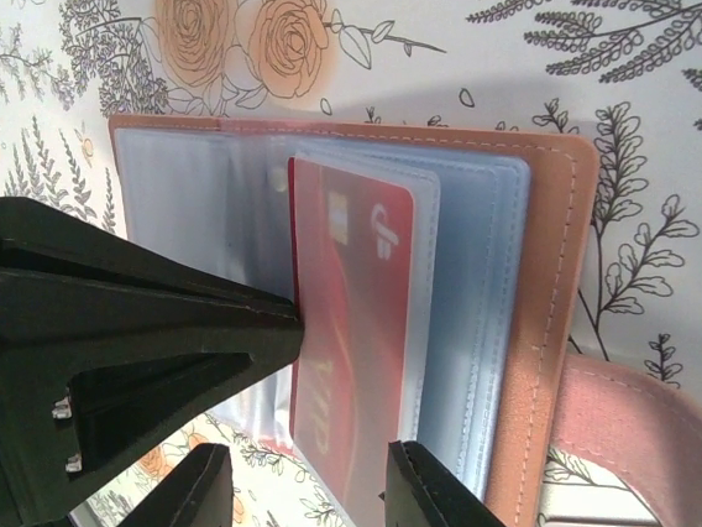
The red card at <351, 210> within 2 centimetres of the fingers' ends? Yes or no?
no
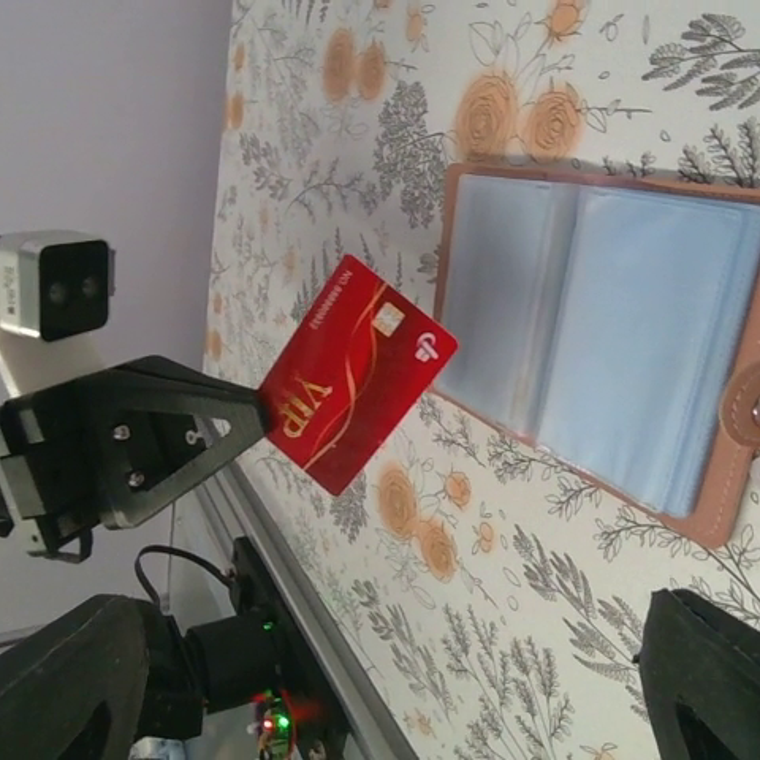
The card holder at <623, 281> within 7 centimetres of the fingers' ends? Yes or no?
no
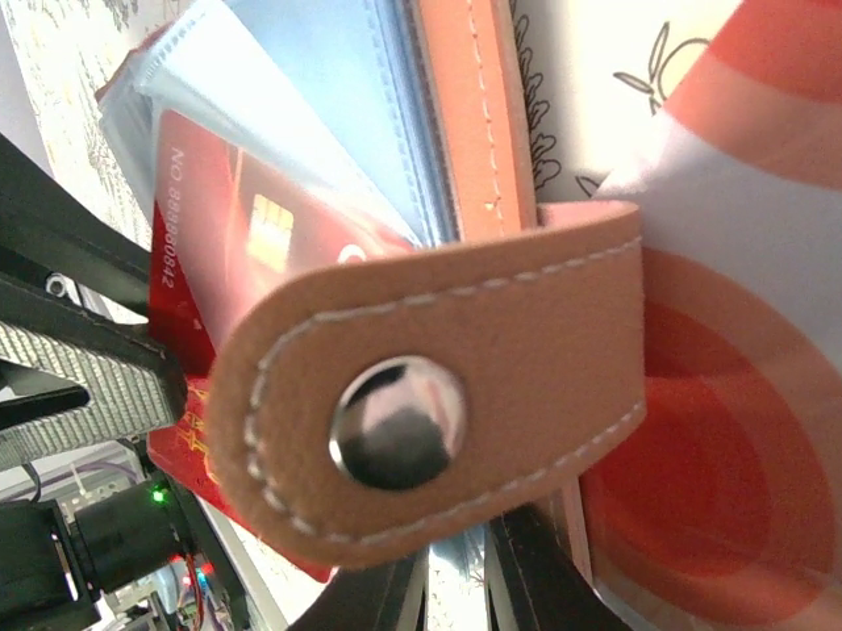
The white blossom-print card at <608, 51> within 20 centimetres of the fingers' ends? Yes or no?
yes
